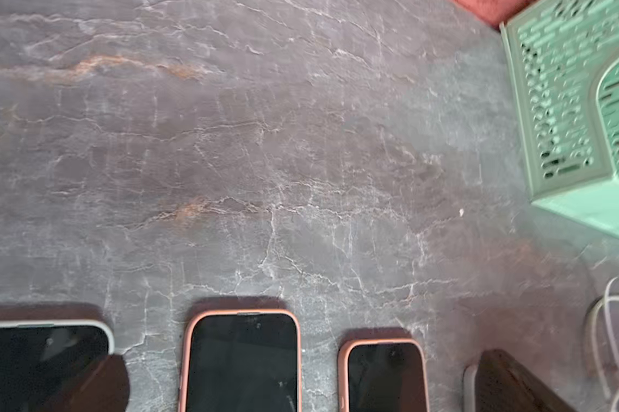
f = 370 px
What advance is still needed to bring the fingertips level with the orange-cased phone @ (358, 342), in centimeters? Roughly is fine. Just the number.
12

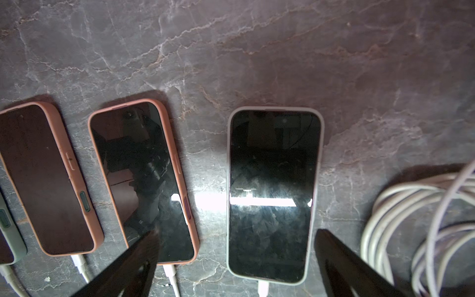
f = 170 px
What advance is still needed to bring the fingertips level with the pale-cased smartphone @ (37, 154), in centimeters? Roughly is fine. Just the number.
8

